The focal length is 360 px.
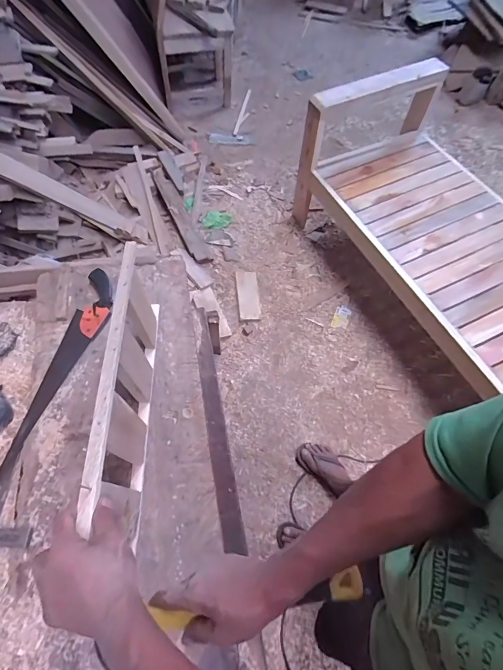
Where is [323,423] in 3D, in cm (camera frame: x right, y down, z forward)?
(30.0, 37.3, 153.7)

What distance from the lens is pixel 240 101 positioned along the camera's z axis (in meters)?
2.427

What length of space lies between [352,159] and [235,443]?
1.444 metres

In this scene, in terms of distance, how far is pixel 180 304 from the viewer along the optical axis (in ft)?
2.880

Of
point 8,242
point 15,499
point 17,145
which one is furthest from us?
point 8,242

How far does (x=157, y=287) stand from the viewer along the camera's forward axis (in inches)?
34.81

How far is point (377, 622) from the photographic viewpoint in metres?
0.571

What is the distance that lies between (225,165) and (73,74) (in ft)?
2.951

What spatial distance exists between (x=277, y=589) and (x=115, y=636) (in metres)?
0.164

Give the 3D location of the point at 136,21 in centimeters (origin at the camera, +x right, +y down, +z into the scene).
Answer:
(-63.8, -174.0, 188.6)

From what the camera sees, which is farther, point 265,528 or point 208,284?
point 208,284

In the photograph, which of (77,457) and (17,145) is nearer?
(77,457)

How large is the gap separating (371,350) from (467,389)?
424 mm

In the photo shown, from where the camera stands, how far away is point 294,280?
1.852 metres

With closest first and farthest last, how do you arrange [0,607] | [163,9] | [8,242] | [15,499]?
[0,607] → [15,499] → [8,242] → [163,9]

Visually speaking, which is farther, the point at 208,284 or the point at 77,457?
the point at 208,284

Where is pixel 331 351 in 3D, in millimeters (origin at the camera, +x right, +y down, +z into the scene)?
(375, 75, 1704)

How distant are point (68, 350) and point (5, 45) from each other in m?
1.341

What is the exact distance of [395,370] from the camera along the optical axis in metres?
1.651

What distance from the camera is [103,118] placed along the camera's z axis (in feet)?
6.133

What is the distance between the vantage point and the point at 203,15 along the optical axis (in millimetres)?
1819

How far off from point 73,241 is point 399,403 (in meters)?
1.674

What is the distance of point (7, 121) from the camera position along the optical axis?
4.077 feet
